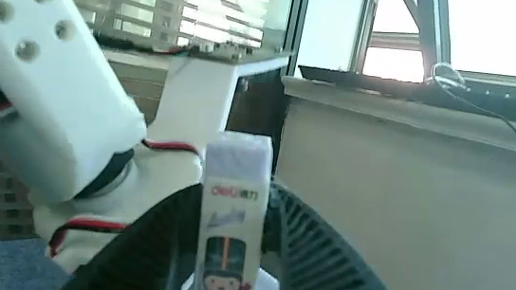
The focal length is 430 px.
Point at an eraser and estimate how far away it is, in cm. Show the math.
Location: (230, 236)
Opposite edges: (199, 234), (261, 240)
Span in pixels = √((261 - 199)² + (240 - 234)²) = 62 px
Actual span ≈ 1.6 cm
Depth = focal length · actual span / span in pixels = 430 · 1.6 / 62 = 11.1 cm
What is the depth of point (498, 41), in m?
0.84
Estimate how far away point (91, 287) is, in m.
0.08
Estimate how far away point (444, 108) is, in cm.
49.0
